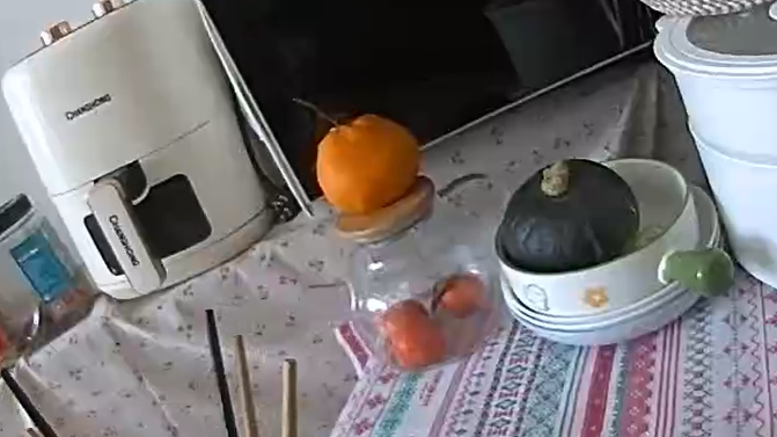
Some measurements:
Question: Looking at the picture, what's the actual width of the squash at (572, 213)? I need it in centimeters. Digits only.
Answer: 9.8

